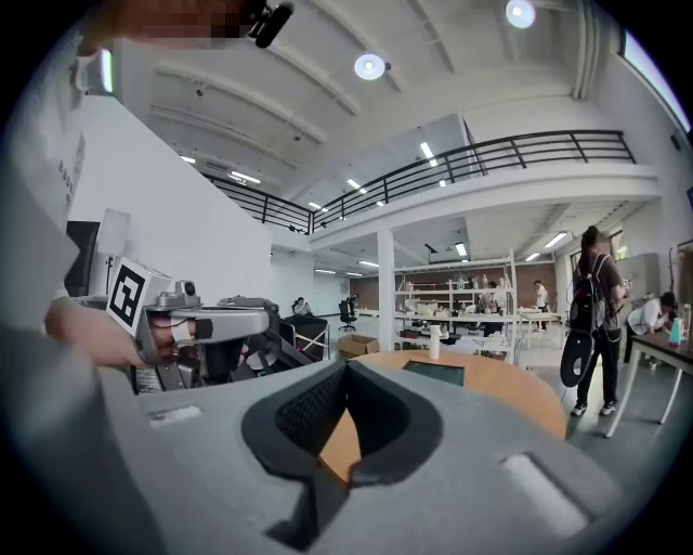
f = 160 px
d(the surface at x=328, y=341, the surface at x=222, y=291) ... 1348 mm
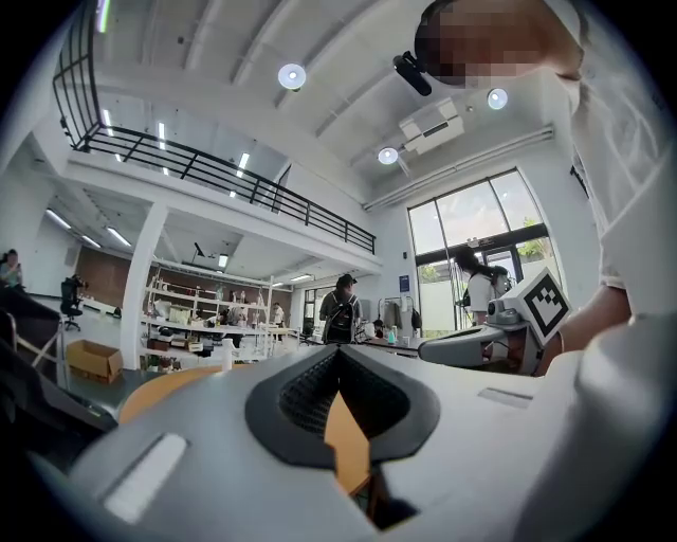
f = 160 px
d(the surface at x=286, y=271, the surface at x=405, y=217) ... 4268 mm
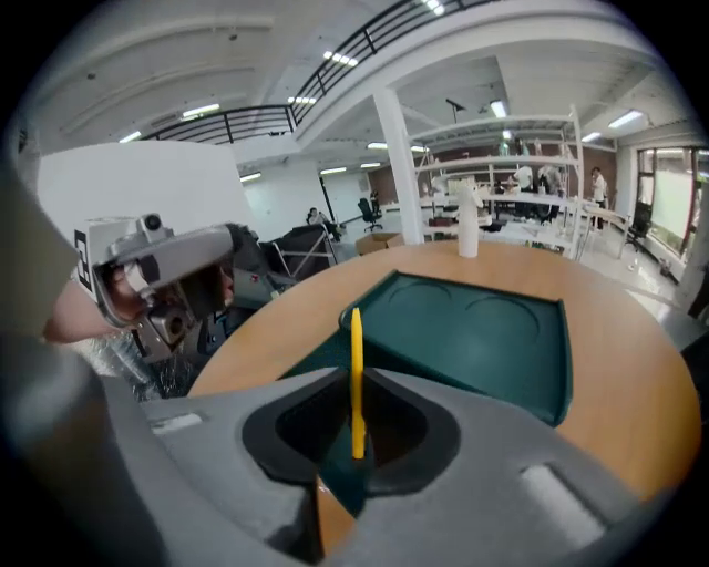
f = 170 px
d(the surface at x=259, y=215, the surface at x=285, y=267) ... 3559 mm
